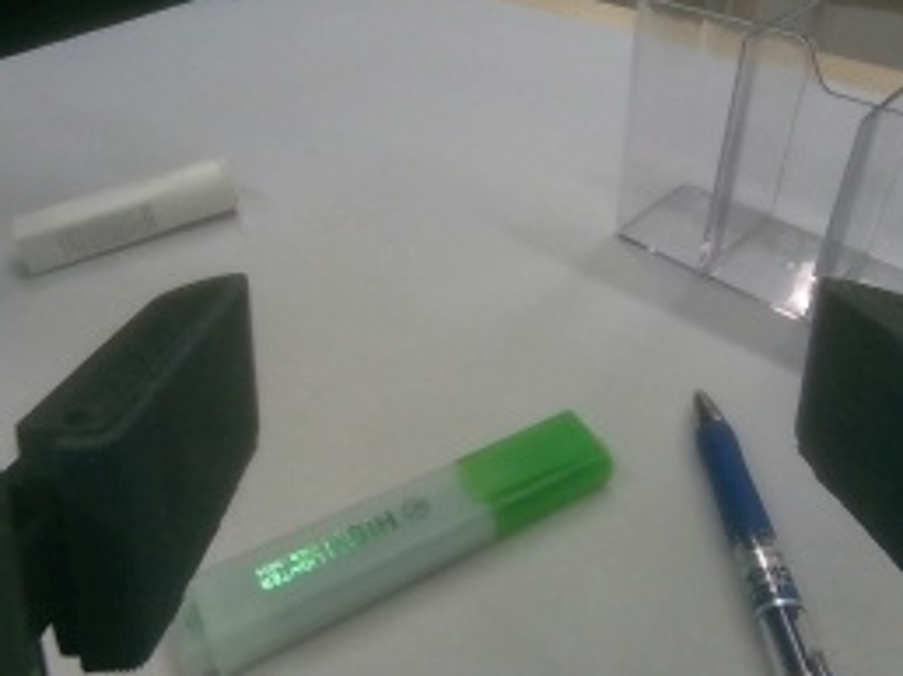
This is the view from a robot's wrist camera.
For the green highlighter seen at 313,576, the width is 0.02 m.
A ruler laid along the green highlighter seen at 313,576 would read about 0.12 m.
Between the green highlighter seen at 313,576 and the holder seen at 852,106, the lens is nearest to the green highlighter.
